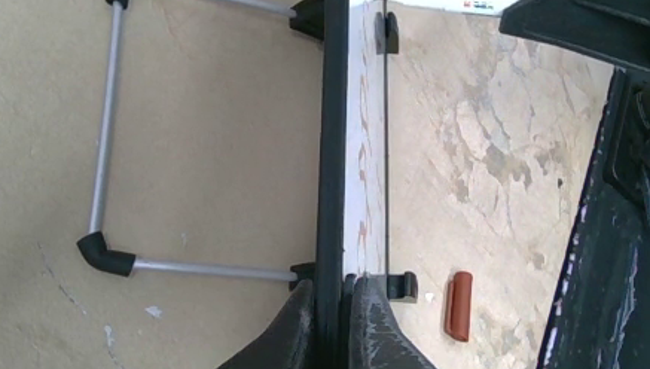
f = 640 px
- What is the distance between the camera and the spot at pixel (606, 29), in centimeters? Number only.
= 30.3
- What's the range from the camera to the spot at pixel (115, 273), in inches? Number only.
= 11.4
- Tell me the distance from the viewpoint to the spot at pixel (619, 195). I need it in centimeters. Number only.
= 51.2
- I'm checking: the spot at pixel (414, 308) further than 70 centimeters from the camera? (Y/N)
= N
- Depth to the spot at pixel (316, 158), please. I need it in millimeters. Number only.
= 368
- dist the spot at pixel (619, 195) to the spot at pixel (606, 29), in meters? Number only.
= 0.250
